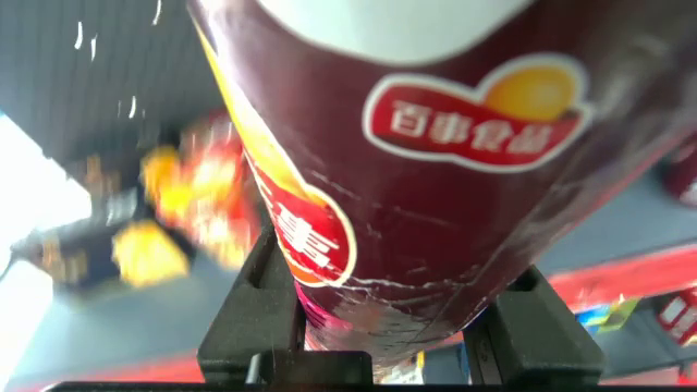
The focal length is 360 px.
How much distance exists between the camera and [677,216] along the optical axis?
1.108 feet

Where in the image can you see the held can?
(436, 163)

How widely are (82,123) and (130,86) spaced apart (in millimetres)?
90

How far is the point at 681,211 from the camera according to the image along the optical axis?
0.341m

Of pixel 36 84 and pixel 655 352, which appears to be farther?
pixel 655 352

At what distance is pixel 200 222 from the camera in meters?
0.368

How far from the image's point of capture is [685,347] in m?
0.649

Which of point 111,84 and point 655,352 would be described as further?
point 655,352

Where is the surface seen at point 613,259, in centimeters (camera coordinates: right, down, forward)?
(24.5, 5.3, 32.3)

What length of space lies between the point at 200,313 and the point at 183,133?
235 mm

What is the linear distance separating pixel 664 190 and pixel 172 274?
0.559m

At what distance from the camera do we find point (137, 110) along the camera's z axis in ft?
1.435

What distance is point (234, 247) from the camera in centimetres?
41.2

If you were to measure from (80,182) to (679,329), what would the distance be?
3.330 feet

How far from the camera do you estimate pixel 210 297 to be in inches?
15.96

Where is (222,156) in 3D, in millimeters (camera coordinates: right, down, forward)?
(-143, -53, 414)

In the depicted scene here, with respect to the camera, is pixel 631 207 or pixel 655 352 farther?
pixel 655 352

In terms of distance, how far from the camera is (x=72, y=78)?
40.1cm
